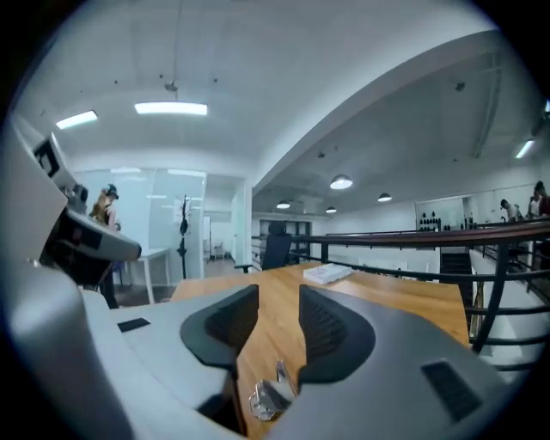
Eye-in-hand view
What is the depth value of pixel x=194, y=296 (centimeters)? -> 48.8 cm
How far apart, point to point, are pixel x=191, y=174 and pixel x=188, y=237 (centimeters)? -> 146.6 cm
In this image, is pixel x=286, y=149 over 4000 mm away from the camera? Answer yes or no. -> no
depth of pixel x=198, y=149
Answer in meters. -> 2.702 m
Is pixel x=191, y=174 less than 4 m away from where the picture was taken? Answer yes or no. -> yes
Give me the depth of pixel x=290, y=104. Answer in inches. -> 72.1 in
